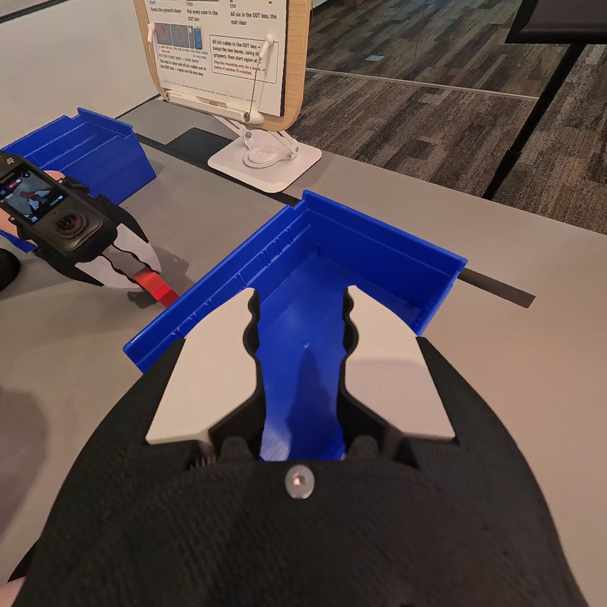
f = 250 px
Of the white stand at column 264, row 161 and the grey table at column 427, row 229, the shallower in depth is the grey table.
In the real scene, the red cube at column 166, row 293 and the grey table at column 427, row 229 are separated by 41.6 centimetres, point to point.
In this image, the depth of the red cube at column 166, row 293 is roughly 37.5 centimetres.
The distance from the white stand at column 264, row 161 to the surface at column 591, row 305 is 58.2 centimetres.
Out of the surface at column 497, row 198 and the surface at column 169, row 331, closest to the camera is the surface at column 169, row 331.
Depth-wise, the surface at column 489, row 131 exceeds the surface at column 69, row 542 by 166.1 centimetres.
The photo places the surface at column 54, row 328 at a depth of 39.6 centimetres.
